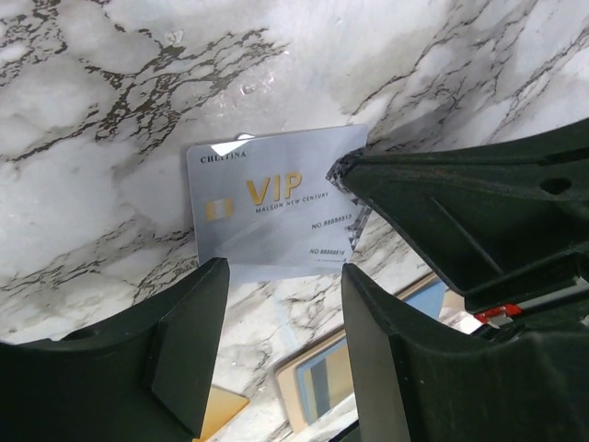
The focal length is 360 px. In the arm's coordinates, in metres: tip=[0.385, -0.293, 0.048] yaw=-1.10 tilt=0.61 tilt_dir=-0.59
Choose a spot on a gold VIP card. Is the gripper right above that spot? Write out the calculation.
Gold VIP card: pixel (269, 212)
Going straight down, the gripper lands at: (253, 238)
Offset right in the picture ≈ 0.009 m
Offset up in the picture ≈ 0.011 m
Picture right, in the arm's axes = (cos(yaw), sin(yaw)) = (cos(-1.10), sin(-1.10)) = (0.454, -0.891)
Picture up, in the arm's axes = (-sin(yaw), cos(yaw)) = (0.891, 0.454)
Move = offset right × picture right + offset up × picture up = 0.009 × (0.454, -0.891) + 0.011 × (0.891, 0.454) = (0.014, -0.003) m
New position = tip + move = (0.385, -0.293) + (0.014, -0.003) = (0.399, -0.296) m
Length of the move = √(0.014² + (-0.003)²) = 0.014 m
Lined up (within 0.02 m)? 0.014 < 0.02, so yes
